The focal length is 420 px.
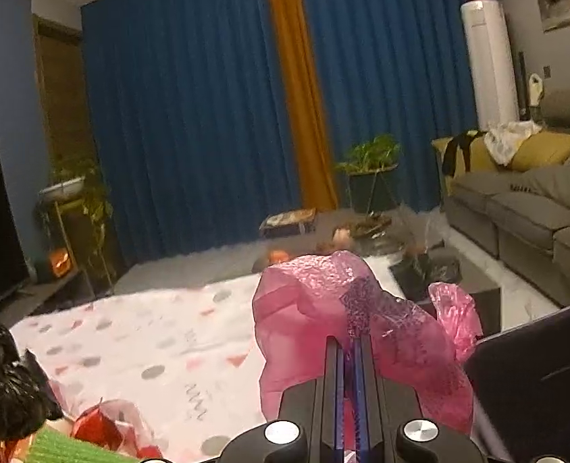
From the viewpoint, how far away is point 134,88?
3262mm

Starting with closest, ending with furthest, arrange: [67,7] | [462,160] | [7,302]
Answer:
[7,302]
[462,160]
[67,7]

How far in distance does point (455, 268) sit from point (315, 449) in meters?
1.12

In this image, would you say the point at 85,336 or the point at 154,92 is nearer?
the point at 85,336

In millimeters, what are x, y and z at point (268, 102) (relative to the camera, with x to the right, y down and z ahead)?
(-151, -1033, 3251)

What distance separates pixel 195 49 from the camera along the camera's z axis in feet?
10.43

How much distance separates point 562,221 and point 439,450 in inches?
65.99

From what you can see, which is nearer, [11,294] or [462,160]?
[11,294]

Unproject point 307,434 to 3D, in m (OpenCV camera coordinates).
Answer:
(0.004, 0.042, 0.080)

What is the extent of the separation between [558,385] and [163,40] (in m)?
3.60

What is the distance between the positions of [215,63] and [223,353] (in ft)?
10.31

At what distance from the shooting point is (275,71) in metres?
3.20

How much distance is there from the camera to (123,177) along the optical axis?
11.252ft

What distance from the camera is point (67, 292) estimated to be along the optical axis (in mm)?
2133

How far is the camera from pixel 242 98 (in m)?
3.25

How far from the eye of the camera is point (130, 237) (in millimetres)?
3540

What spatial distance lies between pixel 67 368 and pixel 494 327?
1.00 metres

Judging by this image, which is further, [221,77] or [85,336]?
[221,77]

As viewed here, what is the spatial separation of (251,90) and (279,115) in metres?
0.31

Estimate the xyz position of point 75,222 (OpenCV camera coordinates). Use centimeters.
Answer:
(-129.8, -6.7, 236.0)

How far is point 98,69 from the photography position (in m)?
3.24

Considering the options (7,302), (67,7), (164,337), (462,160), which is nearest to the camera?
(164,337)

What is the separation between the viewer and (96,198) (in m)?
2.45
